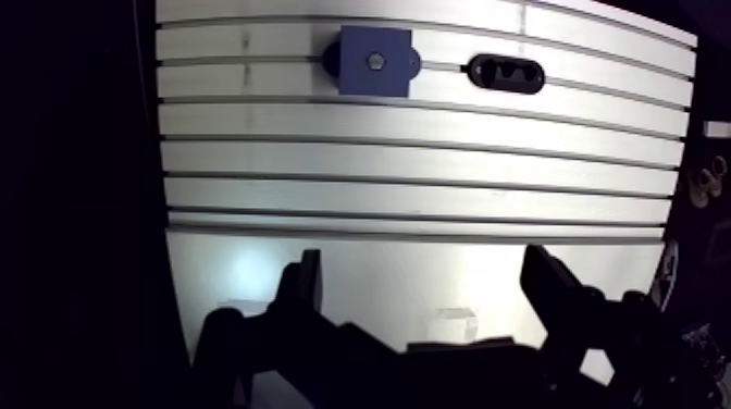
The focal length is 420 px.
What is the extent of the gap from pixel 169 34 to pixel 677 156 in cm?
77.6

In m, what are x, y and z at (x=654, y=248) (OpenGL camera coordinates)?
(0.513, -0.067, -0.565)

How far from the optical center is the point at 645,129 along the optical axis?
0.511m

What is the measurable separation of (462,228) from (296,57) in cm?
31.7

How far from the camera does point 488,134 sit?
515 mm

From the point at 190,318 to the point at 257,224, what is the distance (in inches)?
7.69

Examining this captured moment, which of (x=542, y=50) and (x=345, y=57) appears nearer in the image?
(x=345, y=57)

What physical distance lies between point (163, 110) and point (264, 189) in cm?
17.4

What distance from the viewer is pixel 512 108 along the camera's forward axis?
1.646 feet

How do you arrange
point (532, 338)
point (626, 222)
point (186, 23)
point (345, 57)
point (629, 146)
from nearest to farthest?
1. point (345, 57)
2. point (186, 23)
3. point (629, 146)
4. point (626, 222)
5. point (532, 338)

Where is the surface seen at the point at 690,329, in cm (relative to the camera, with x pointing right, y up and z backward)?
(198.5, -70.2, -175.8)

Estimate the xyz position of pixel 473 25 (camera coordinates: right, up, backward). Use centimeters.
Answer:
(15.3, 22.6, -46.5)

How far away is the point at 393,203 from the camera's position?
1.800ft

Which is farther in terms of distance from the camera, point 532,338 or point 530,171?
point 532,338

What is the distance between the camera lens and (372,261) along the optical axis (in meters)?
0.568

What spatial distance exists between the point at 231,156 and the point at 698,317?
2.689 m

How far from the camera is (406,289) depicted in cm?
58.6

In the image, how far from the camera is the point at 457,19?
46.2cm

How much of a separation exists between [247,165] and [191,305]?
237 millimetres

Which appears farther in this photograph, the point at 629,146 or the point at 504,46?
the point at 629,146

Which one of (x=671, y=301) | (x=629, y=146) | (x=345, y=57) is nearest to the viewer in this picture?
(x=345, y=57)

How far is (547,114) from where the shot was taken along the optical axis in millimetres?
510

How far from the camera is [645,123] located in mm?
504
